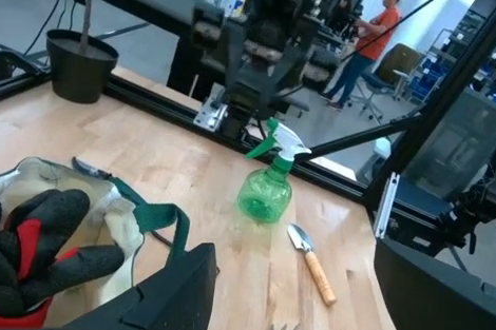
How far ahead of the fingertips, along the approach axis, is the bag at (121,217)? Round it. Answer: About 16 cm
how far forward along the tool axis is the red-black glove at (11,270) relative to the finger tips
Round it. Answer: About 9 cm
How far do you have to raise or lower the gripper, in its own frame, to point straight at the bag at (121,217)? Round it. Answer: Down 6 cm
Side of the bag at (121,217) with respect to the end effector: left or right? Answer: Left
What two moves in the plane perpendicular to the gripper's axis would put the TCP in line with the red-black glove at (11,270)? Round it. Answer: Left 17 cm; down 7 cm
